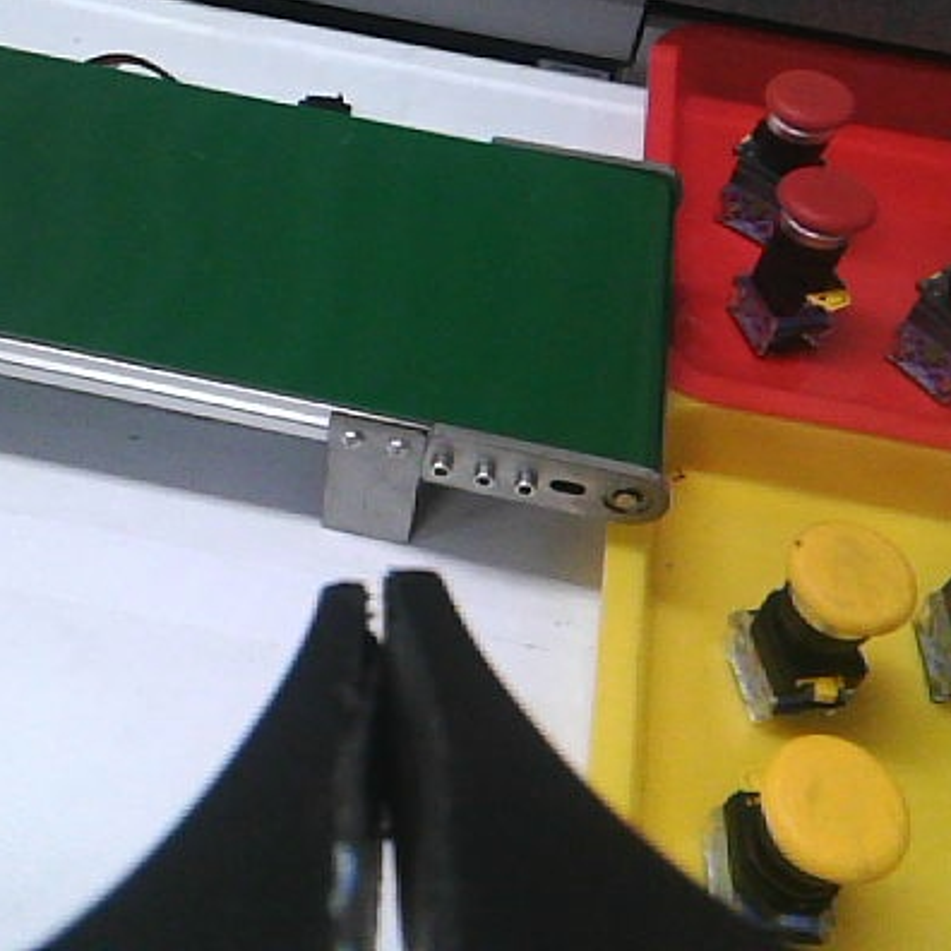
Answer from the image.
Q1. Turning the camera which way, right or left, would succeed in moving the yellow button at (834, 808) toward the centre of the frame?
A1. Right

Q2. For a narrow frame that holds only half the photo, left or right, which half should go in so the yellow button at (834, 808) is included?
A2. Right

